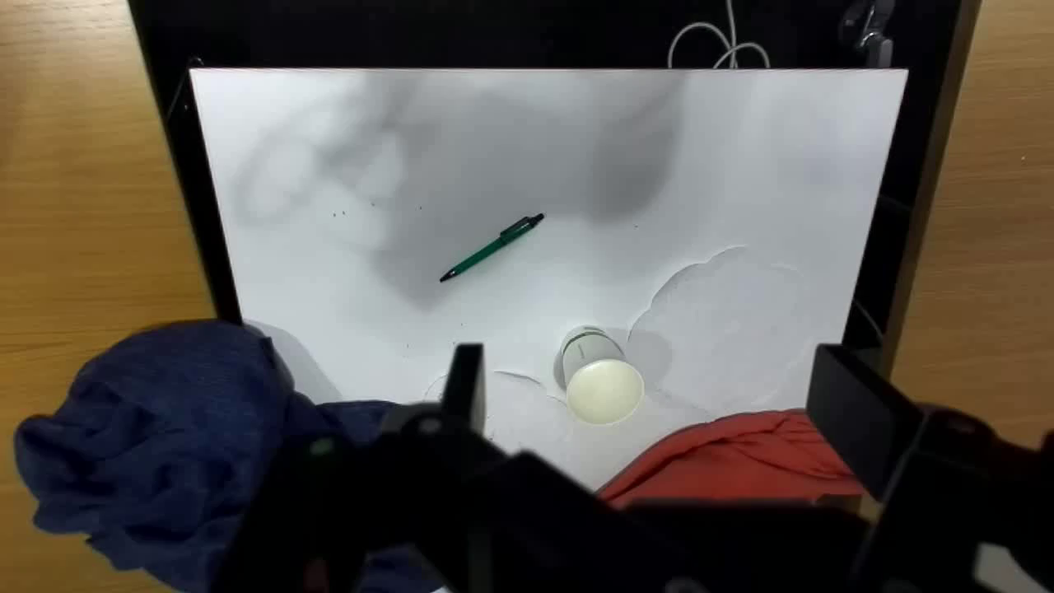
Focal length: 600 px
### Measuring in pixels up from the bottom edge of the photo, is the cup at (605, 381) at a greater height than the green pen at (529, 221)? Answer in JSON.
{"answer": "no"}

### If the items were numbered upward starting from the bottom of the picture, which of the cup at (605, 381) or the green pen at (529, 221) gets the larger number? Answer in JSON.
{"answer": "the green pen"}

